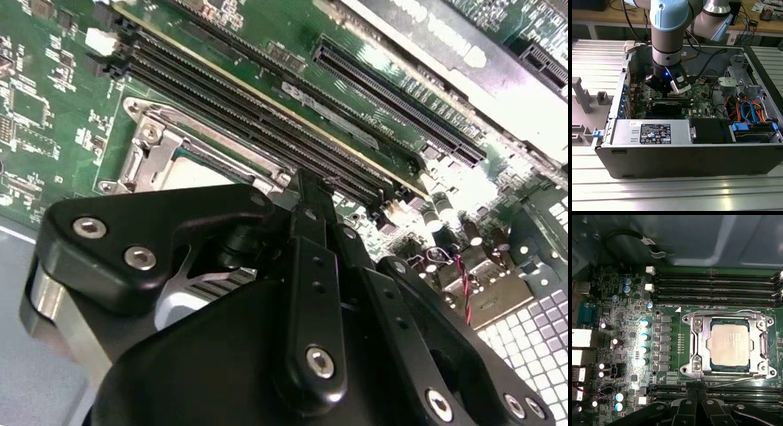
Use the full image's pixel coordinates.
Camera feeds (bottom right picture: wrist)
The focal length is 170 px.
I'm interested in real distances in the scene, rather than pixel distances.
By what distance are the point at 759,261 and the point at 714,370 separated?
0.428 ft

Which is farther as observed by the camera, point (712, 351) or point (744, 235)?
point (712, 351)

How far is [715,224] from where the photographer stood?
14.3 cm

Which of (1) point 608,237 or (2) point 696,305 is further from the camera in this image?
(2) point 696,305

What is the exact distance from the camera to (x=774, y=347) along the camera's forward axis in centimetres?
18.5

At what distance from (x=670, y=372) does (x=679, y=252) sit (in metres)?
0.129

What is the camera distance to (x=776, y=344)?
0.186m

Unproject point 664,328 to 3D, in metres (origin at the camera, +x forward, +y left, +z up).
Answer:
(0.188, 0.014, -0.009)

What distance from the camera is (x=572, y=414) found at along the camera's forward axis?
0.173 m

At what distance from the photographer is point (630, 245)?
0.570 feet

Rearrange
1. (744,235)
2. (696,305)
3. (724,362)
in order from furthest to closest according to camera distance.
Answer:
(696,305) → (724,362) → (744,235)

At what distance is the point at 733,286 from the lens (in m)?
0.196

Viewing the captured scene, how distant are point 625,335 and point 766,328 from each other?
155 millimetres

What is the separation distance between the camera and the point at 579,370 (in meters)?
0.175

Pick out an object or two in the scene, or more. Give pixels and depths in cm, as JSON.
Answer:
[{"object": "silvery cpu cover", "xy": [697, 342], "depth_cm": 18.6}]

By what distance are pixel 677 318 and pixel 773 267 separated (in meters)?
0.127

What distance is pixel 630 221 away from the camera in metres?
0.146

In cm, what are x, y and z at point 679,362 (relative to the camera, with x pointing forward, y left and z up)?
(18.7, -0.3, -4.6)
